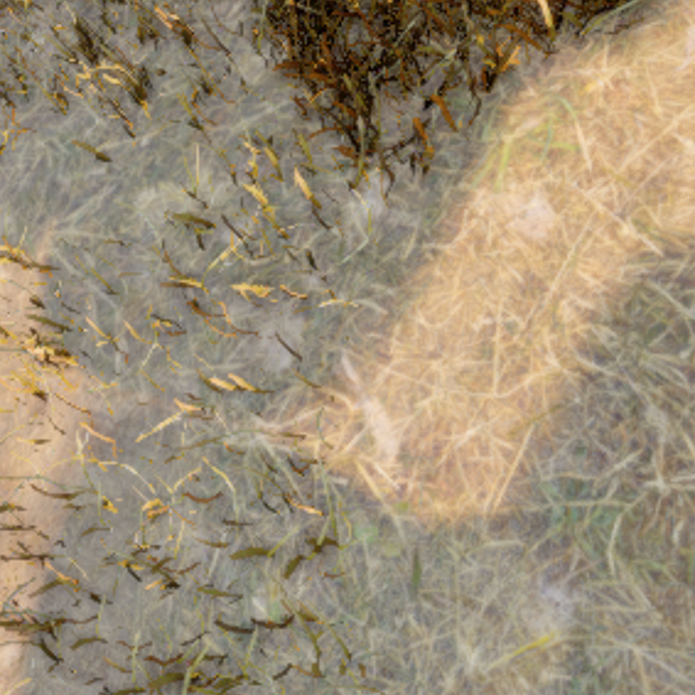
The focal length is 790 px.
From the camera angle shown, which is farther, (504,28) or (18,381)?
(18,381)

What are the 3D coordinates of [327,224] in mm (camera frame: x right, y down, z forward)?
(-138, -728, 4604)

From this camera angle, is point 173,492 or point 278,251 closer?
point 173,492

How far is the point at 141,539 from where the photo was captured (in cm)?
435

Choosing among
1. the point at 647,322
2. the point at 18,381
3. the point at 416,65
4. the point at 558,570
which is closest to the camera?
the point at 558,570

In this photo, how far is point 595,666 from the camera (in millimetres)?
3406

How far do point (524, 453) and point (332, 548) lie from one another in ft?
3.38

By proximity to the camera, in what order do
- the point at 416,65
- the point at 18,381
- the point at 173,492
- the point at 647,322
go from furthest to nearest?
the point at 18,381 → the point at 416,65 → the point at 173,492 → the point at 647,322

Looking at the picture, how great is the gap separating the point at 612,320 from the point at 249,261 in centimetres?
202

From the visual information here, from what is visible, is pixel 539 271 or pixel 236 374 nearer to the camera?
pixel 539 271

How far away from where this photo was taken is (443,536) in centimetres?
380

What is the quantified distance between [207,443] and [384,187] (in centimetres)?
178

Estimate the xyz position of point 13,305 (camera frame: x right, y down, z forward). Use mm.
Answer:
(-2379, -302, 5293)

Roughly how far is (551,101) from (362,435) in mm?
2126

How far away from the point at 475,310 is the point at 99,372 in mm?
2350

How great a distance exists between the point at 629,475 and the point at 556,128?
6.25 feet

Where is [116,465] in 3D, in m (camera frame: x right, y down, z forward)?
(-1.34, 0.67, 4.39)

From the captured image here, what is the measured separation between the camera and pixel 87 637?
4.28 metres

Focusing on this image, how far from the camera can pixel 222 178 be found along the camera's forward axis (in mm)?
4977

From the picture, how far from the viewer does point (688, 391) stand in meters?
3.72

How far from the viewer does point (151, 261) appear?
16.2 ft

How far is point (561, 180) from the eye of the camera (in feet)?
14.1

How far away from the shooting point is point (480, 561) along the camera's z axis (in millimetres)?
3706
